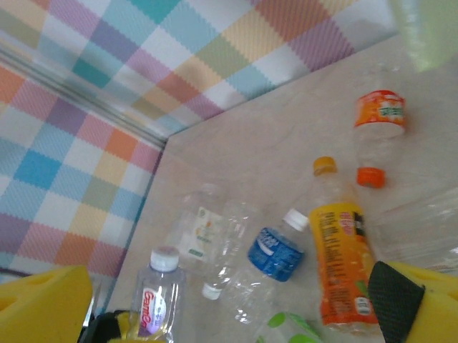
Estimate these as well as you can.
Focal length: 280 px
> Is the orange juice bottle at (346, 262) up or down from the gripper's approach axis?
It's down in the gripper's frame.
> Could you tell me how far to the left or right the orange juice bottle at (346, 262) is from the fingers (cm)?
Approximately 11.8 centimeters right.
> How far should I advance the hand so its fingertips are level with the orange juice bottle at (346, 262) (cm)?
The orange juice bottle at (346, 262): 14.4 centimeters.
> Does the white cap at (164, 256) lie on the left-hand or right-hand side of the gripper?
Left, that's it.
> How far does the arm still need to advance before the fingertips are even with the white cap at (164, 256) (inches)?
Looks like 6.8 inches.
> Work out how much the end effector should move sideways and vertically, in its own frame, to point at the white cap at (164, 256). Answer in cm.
Move the gripper 7.1 centimeters left and 15.2 centimeters down.
